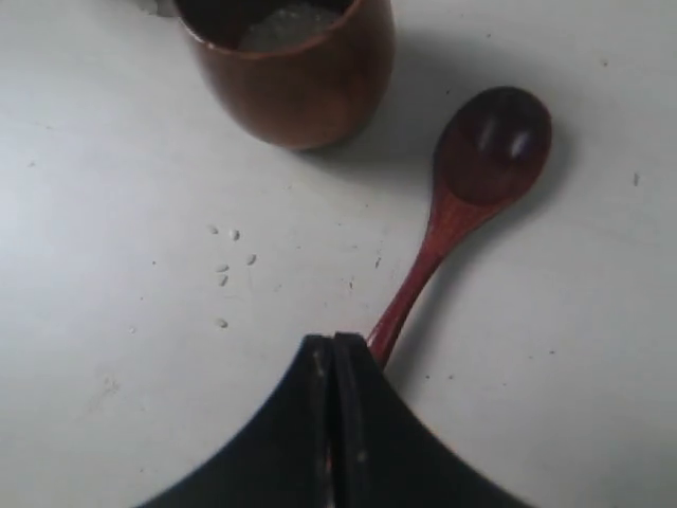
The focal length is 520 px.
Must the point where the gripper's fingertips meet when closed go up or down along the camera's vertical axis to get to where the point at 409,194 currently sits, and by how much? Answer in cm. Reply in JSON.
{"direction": "up", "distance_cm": 4.8}

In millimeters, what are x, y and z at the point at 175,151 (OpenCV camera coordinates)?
(-73, -36, 236)

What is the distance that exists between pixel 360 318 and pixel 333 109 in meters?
0.082

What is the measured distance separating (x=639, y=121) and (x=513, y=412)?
12.7cm

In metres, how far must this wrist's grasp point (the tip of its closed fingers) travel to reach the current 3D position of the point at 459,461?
0.053

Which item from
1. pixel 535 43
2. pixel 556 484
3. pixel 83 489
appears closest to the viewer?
pixel 556 484

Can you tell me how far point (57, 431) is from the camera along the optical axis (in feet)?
0.695

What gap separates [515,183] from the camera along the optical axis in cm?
19.9

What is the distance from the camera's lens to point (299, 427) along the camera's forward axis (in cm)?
7.8

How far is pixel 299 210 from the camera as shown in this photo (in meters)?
0.222

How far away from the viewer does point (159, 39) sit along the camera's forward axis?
25.3cm

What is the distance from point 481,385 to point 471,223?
0.199 ft

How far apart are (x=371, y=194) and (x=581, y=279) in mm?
88

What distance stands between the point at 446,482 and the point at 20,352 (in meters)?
0.217

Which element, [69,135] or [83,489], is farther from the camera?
[69,135]

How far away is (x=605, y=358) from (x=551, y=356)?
1.9 cm

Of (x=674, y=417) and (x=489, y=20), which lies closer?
(x=674, y=417)

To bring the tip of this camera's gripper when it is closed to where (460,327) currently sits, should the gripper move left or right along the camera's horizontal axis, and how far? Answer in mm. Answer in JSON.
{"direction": "right", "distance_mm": 48}

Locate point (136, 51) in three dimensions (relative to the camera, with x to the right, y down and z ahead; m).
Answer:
(-0.096, -0.087, 0.253)

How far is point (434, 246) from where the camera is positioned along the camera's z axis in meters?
0.202

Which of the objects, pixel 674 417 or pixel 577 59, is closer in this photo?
pixel 674 417

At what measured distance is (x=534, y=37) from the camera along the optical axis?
0.749ft

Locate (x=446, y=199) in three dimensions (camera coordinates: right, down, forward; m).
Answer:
(0.043, -0.013, 0.204)

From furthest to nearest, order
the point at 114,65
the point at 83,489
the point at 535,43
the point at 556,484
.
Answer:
the point at 114,65 > the point at 535,43 > the point at 83,489 > the point at 556,484

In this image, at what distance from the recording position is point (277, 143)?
20.3 cm

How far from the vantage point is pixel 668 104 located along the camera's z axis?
8.39 inches

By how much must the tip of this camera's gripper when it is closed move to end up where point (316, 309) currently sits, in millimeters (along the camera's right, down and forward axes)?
(-8, -1, 90)
